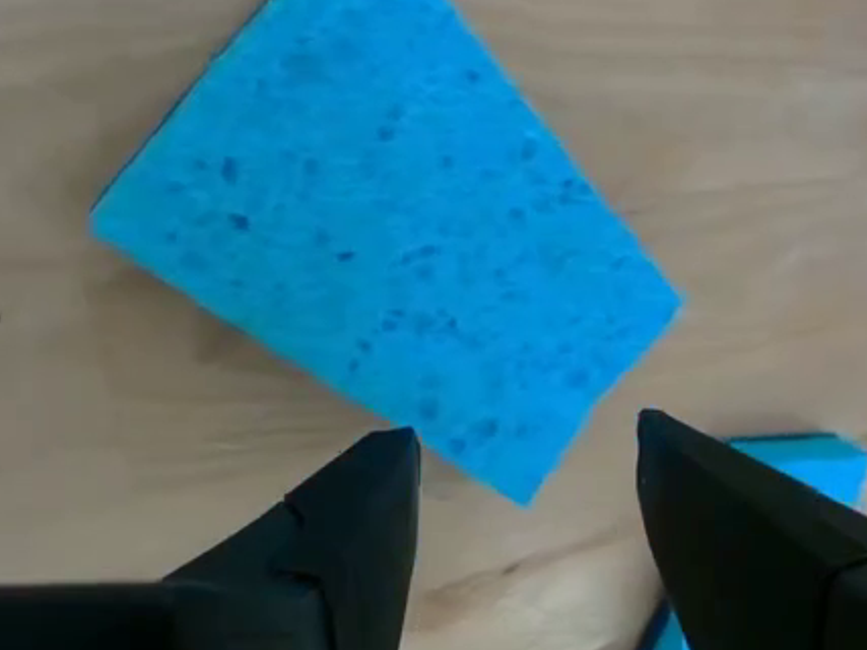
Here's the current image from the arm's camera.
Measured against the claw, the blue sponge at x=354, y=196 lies left.
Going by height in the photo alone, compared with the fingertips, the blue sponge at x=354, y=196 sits higher.
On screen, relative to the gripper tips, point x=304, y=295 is higher.
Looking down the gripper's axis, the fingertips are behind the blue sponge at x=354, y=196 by 0.008 m.
